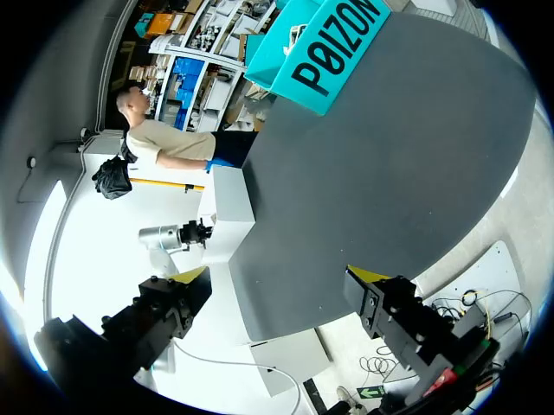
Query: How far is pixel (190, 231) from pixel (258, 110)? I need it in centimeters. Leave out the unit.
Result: 156.1
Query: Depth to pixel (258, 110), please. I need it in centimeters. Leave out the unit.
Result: 173.5
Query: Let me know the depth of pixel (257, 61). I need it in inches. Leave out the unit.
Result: 18.0
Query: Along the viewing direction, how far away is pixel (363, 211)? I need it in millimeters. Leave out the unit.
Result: 302
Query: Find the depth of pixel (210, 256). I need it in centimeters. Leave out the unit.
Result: 75.9
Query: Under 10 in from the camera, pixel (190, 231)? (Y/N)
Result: N.
